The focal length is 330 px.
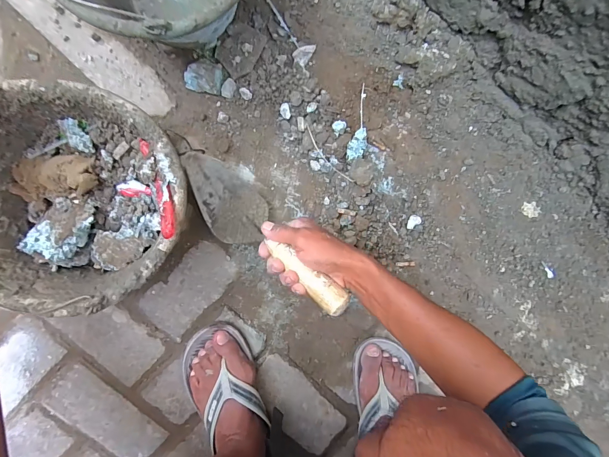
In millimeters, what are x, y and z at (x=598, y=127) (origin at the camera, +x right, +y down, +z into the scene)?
(408, -141, 453)

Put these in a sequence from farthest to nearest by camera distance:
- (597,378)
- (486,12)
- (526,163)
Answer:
(597,378)
(526,163)
(486,12)

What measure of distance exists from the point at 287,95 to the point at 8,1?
0.403 meters

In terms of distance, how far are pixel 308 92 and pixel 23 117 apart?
1.165 feet

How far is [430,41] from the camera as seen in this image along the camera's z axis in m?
0.490

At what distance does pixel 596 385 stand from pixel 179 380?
2.484 feet

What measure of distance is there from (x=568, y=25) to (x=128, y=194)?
0.558 metres

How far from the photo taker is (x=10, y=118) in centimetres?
34.4

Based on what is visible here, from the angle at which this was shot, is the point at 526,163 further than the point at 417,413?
Yes

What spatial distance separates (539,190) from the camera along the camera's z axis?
55.2 cm

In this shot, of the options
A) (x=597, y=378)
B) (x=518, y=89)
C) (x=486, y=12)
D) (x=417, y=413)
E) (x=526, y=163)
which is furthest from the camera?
(x=597, y=378)

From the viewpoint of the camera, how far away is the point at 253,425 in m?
0.477

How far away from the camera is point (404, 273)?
0.572 m

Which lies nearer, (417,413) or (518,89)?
(417,413)

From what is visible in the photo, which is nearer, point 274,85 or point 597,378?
point 274,85

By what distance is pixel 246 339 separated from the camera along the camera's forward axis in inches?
20.96

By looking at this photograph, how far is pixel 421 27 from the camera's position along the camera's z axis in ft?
1.594

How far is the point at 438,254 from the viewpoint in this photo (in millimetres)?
567

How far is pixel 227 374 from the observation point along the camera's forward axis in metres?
0.492

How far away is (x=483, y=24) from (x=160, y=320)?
63.5 centimetres

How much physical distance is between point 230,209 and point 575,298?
63.4 centimetres

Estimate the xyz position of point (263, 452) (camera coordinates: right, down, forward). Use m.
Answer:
(-0.059, 0.323, 0.470)

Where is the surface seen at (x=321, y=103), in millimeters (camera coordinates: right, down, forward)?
(26, -196, 511)
